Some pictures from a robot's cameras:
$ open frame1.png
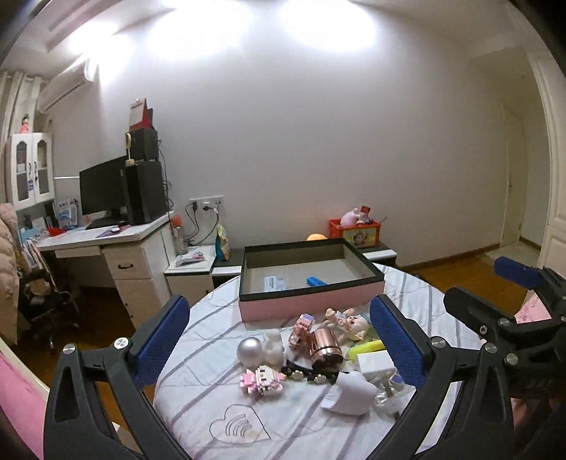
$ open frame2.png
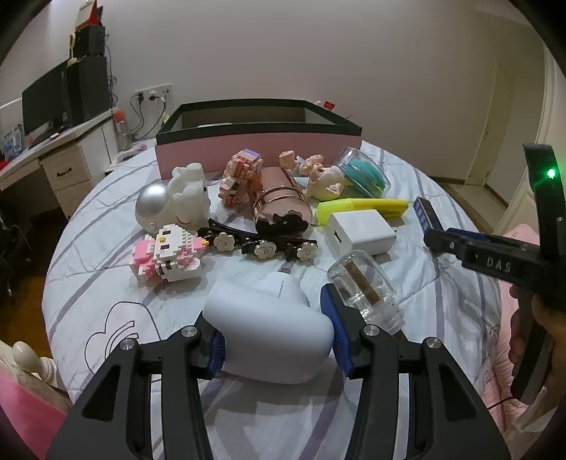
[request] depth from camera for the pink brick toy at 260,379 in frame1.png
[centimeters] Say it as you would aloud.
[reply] twenty-three centimetres
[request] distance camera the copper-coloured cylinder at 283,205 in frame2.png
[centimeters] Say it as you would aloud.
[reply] sixteen centimetres
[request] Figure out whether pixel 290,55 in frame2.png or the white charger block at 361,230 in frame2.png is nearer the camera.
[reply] the white charger block at 361,230 in frame2.png
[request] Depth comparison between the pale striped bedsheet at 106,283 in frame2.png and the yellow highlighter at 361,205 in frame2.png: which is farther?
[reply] the yellow highlighter
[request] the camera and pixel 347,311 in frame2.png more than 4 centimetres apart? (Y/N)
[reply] Y
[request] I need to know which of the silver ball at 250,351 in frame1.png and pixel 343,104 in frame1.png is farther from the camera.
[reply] pixel 343,104 in frame1.png
